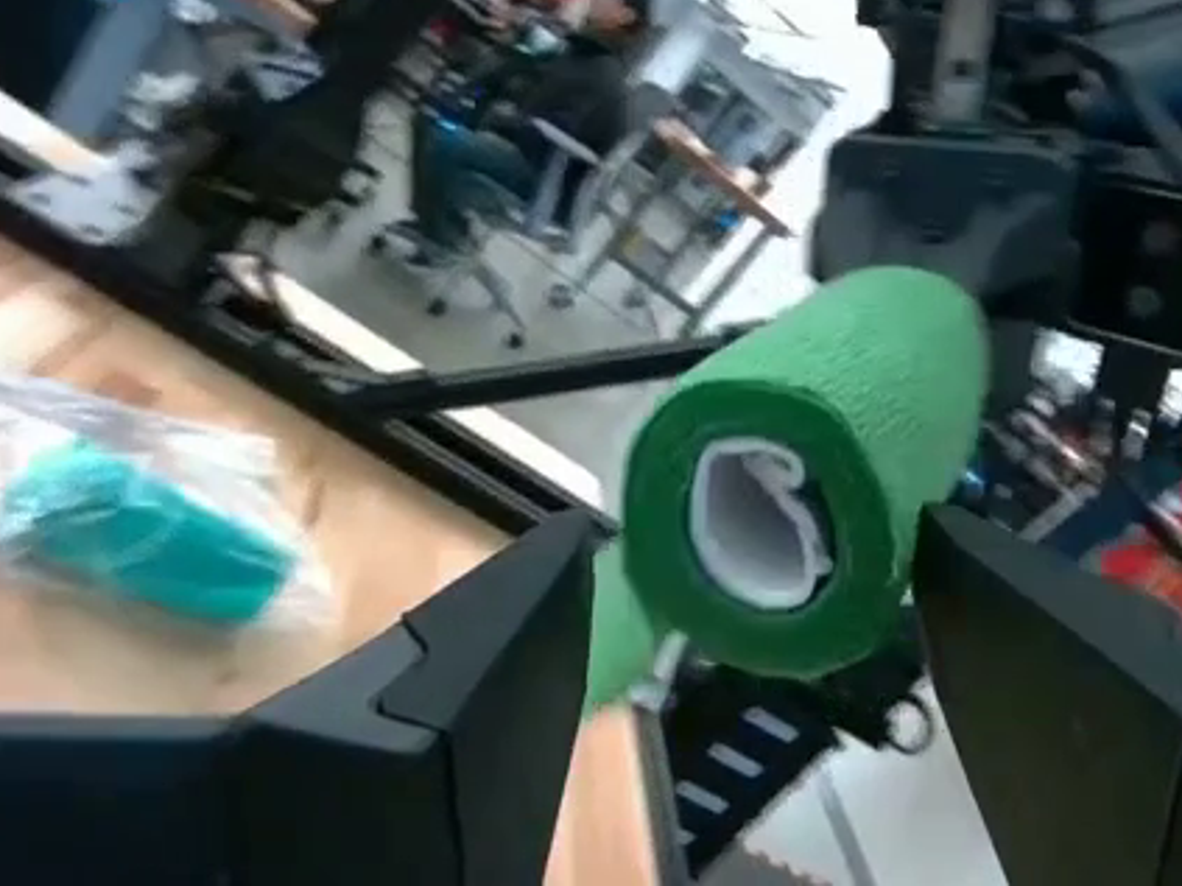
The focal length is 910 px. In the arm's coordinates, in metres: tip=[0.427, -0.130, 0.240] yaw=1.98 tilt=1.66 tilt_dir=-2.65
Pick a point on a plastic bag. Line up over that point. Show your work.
Plastic bag: pixel (129, 493)
Spot straight below the gripper: (743, 548)
Error right in the picture ≈ -0.120 m
Error up in the picture ≈ 0.221 m
Picture right, in the arm's axes = (cos(yaw), sin(yaw)) = (cos(1.98), sin(1.98)) = (-0.398, 0.917)
Picture up, in the arm's axes = (-sin(yaw), cos(yaw)) = (-0.917, -0.398)
Move = error right × picture right + error up × picture up = -0.120 × (-0.398, 0.917) + 0.221 × (-0.917, -0.398) = (-0.155, -0.198) m
New position = tip + move = (0.427, -0.130) + (-0.155, -0.198) = (0.272, -0.328) m
Distance to move = √((-0.155)² + (-0.198)²) = 0.251 m
Lined up already (within 0.02 m)? 0.251 ≥ 0.02, so no
